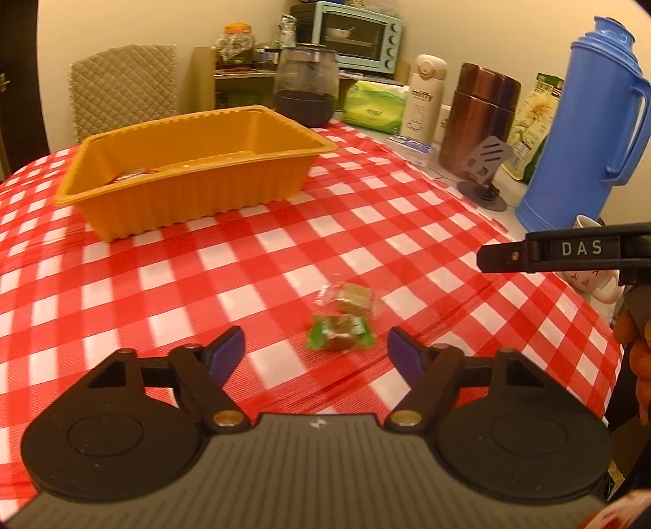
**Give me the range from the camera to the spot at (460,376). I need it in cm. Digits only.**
8.3

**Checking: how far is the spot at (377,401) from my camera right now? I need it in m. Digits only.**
0.166

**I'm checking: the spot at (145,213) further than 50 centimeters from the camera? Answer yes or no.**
No

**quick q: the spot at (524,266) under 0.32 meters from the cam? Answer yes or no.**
Yes

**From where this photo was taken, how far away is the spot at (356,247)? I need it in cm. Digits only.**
28.1

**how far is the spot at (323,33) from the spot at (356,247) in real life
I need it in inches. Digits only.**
45.5

